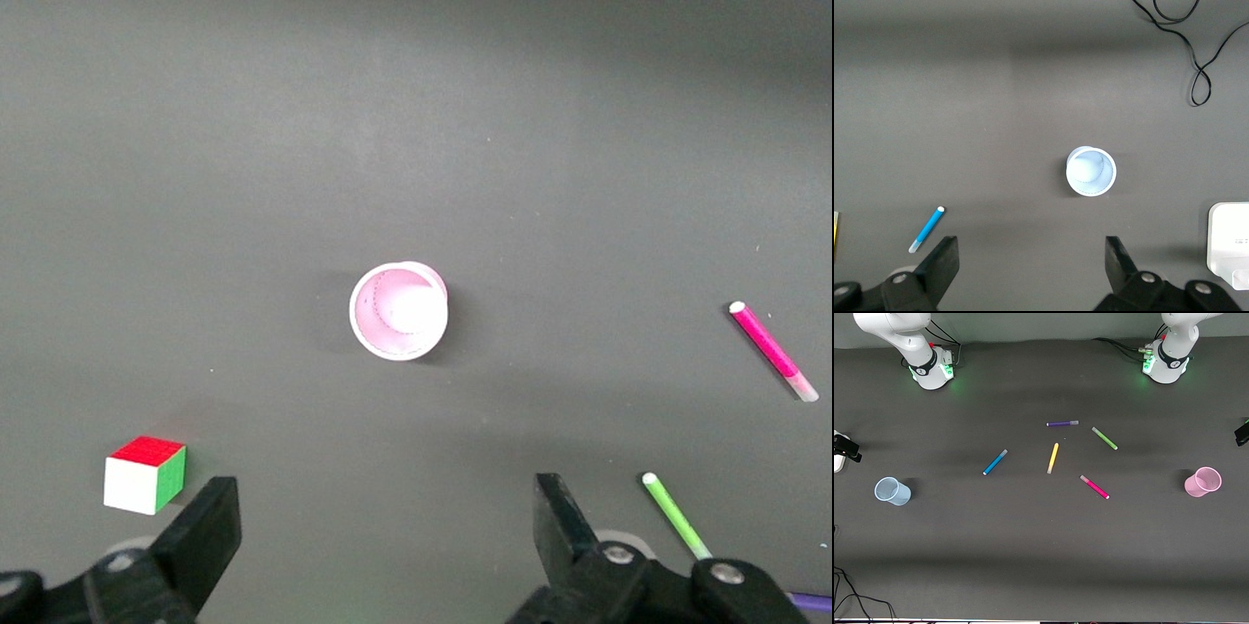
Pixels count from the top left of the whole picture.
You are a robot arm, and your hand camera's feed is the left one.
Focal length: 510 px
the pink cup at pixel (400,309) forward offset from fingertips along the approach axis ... 383 mm
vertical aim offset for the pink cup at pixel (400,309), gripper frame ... up 37 mm
